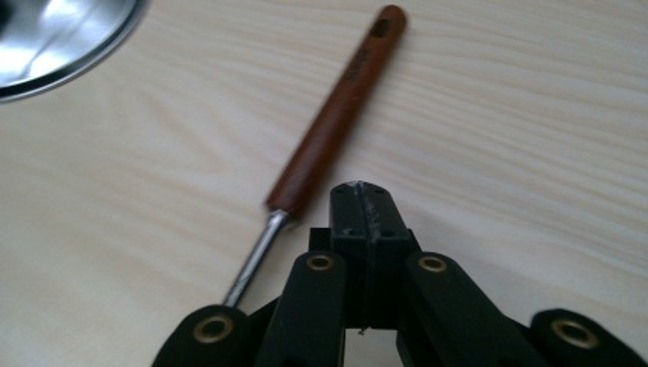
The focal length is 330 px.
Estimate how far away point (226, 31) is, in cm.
19.1
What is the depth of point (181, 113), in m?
0.168
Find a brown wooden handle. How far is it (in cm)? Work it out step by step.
Pixel: (314, 156)
Edge pixels: (324, 102), (353, 120)
Size in the image = √((353 − 324)² + (120 − 102)²) = 34 px
Physical size ≈ 1.6 cm
Distance from the camera = focal length × physical size / size in the image = 330 × 1.6 / 34 = 15.5 cm
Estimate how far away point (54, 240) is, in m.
0.144
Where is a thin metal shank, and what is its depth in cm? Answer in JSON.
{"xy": [277, 220], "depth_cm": 13.7}
